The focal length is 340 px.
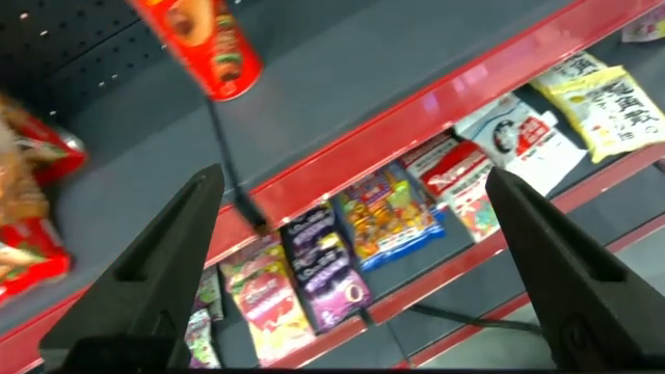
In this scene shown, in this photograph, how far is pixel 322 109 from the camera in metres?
0.294

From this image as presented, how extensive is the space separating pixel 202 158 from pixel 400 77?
193mm

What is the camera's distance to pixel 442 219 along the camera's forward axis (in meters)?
0.640

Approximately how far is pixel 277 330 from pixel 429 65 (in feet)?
1.735

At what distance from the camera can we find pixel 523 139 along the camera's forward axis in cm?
63.4

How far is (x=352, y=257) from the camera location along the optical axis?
657 mm

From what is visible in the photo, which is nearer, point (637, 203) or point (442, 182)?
point (442, 182)

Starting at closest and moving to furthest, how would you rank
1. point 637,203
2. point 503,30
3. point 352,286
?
point 503,30, point 352,286, point 637,203

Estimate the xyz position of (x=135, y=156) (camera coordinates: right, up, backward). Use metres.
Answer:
(-0.211, 0.043, -0.365)

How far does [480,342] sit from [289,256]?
23.91 inches

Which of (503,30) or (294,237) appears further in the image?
(294,237)

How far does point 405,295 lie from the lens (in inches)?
24.18

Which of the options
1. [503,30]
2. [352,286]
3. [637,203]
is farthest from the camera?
[637,203]

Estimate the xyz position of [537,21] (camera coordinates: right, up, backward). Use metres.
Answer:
(0.163, 0.139, -0.270)

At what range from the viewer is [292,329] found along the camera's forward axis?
62.5cm

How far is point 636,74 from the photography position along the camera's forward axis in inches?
26.84

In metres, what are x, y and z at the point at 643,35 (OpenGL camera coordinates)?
(0.634, 0.329, -0.701)

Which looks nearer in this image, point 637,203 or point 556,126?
point 556,126

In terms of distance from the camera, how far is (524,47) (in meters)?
0.275

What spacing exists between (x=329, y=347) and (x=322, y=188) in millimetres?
454

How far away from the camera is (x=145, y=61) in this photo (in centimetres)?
46.4

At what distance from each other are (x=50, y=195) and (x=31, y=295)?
12.9 cm

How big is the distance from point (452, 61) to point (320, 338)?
0.513m
